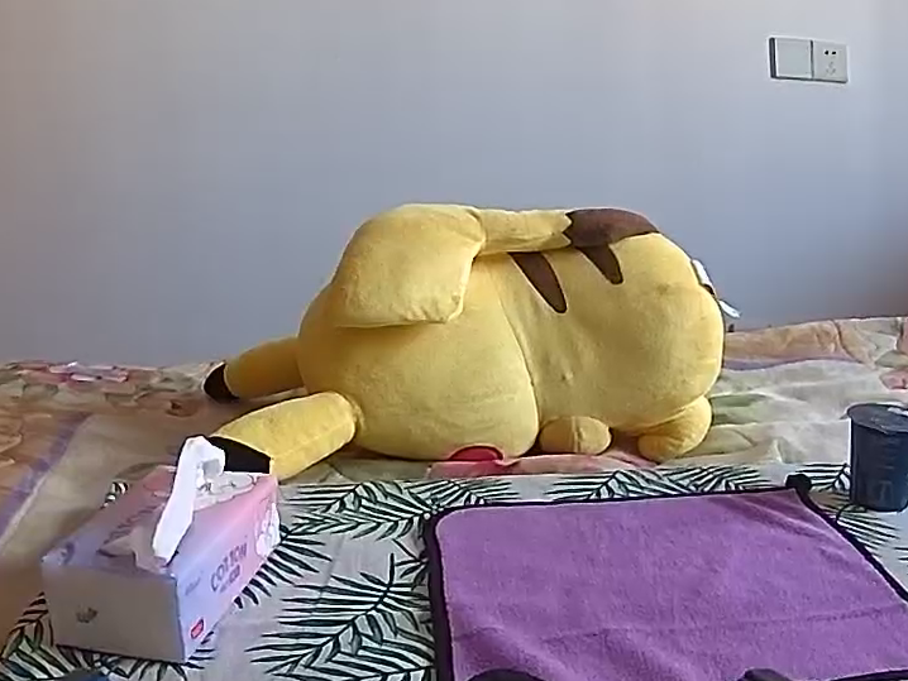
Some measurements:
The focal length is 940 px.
Question: Were the wrist camera rolled upside down about its lens axis, would the yellow plush show up to the right or left of the dark cup?
Answer: right

Question: Poking the yellow plush so it drifts away from the dark cup: left or right side, as the camera sees it?
Answer: right

